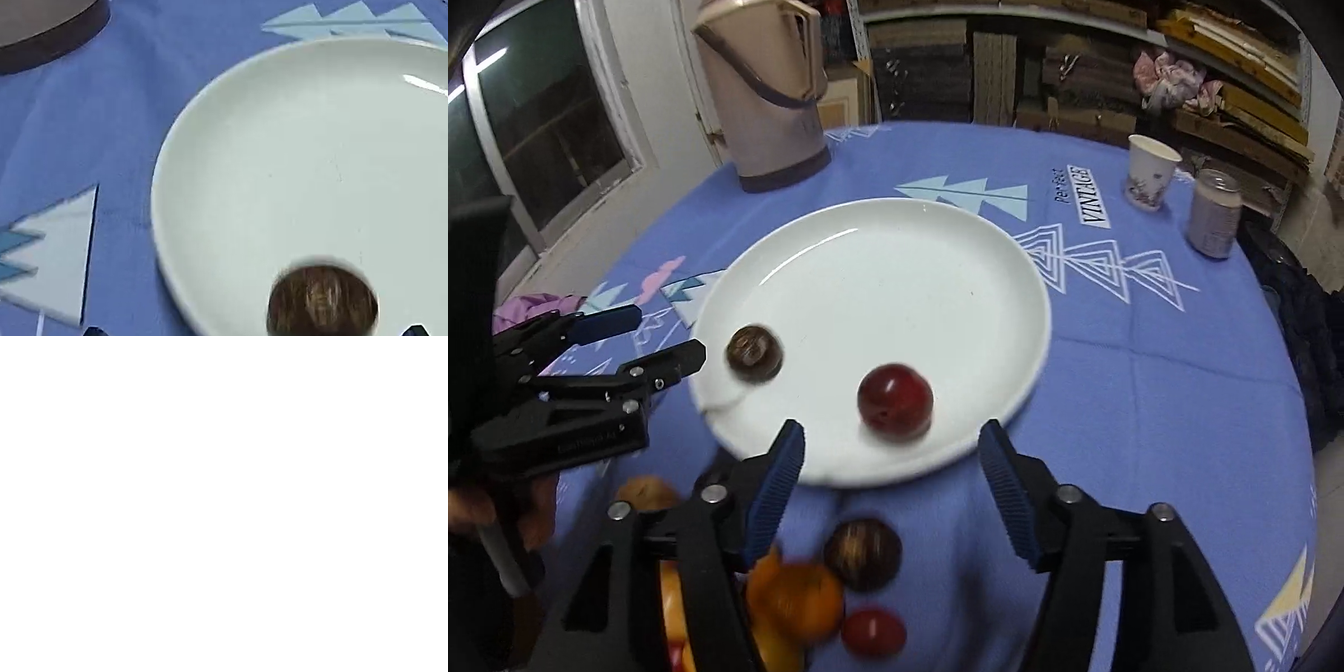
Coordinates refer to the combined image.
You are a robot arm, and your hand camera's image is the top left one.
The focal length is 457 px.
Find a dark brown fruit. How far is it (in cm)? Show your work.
Pixel: (323, 307)
Opposite edges: (268, 308), (378, 308)
Span in the image = 378 - 268 = 110 px
Actual span: about 4.3 cm
Distance from the camera = focal length * actual span / span in the image = 457 * 4.3 / 110 = 17.9 cm
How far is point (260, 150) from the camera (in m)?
0.256
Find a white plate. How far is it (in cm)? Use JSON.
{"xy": [404, 124], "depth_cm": 27.3}
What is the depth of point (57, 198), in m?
0.257
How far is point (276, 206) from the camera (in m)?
0.235
